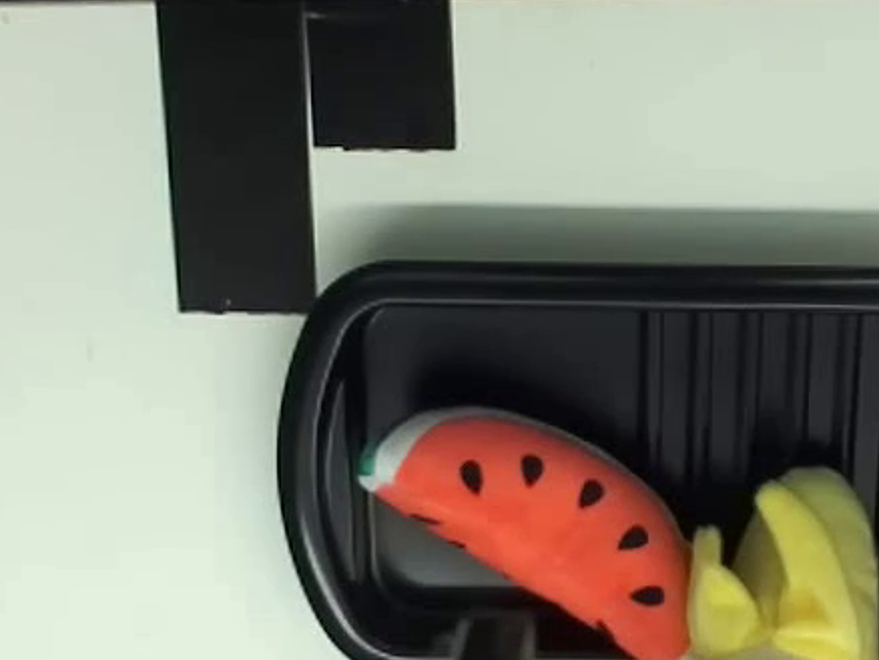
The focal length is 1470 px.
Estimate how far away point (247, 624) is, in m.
0.563
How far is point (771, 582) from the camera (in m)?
0.482
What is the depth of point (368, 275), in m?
0.495
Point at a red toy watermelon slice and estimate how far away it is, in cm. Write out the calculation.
Location: (476, 470)
Edges: (404, 423), (685, 597)
Apparent span = √((685 − 404)² + (597 − 423)²) = 331 px
Real span ≈ 11.2 cm
Distance from the camera = focal length × real span ÷ apparent span = 1470 × 11.2 ÷ 331 = 49.7 cm
